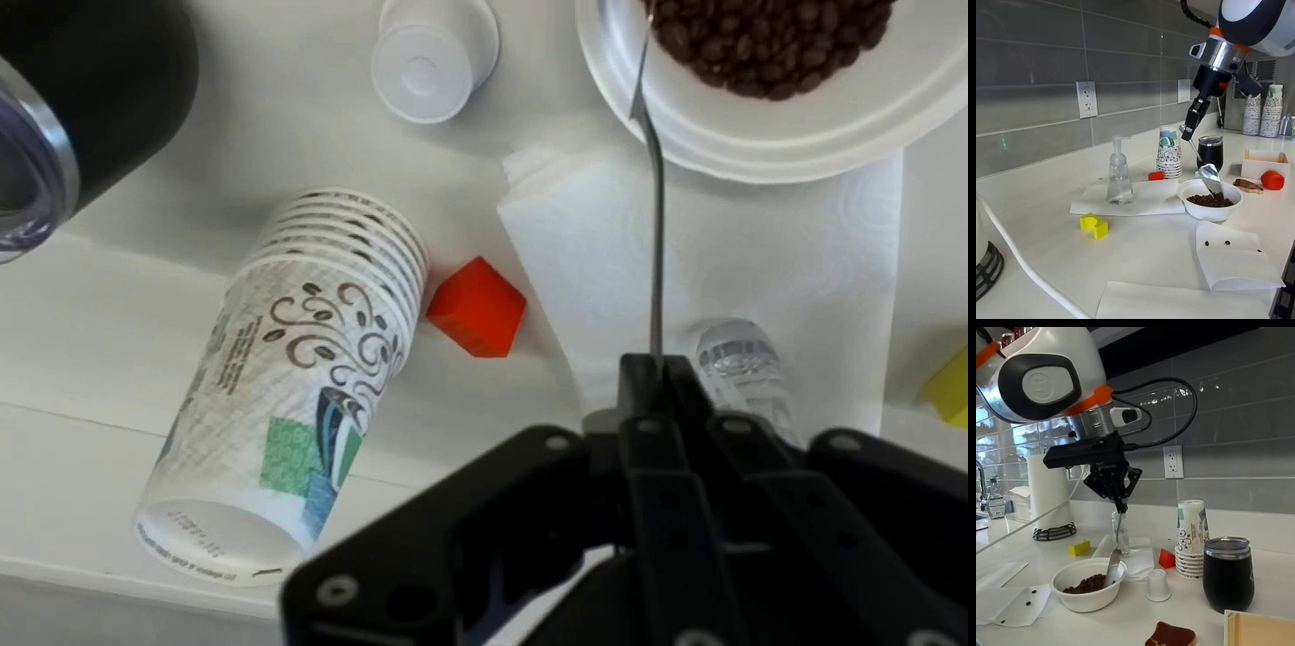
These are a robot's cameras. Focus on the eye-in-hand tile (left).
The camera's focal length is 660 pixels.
Tell me the width of the red block at (x=476, y=308) in the real world. Use inches. Round it.
Around 2 inches across.
